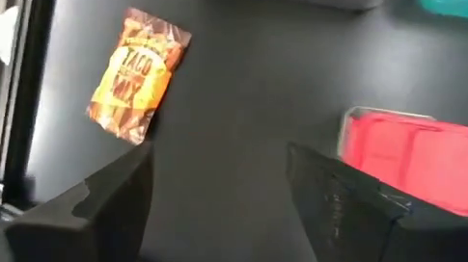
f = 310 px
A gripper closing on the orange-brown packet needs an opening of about seven centimetres.
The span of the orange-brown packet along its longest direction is twelve centimetres.
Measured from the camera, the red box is seventeen centimetres away.
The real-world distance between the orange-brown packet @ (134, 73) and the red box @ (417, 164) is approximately twenty-four centimetres.
